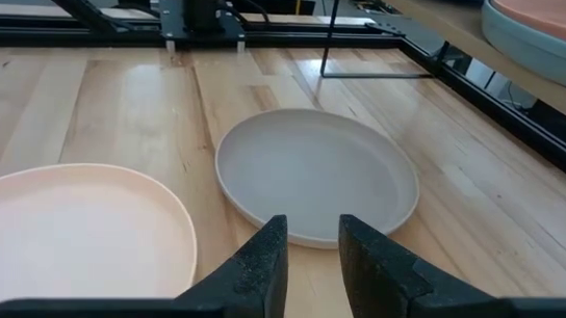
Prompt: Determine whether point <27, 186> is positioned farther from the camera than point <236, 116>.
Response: No.

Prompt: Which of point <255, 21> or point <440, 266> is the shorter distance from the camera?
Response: point <440, 266>

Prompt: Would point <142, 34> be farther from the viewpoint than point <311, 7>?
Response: No.

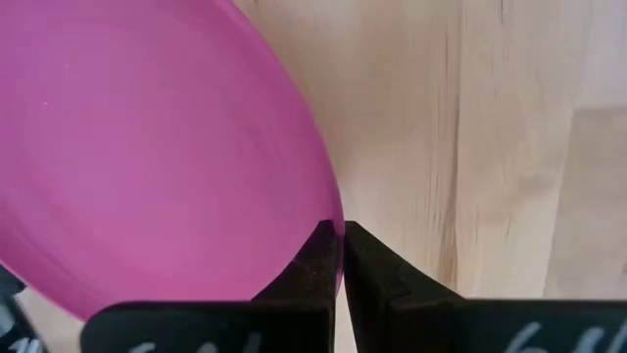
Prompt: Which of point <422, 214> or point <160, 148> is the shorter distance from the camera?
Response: point <160, 148>

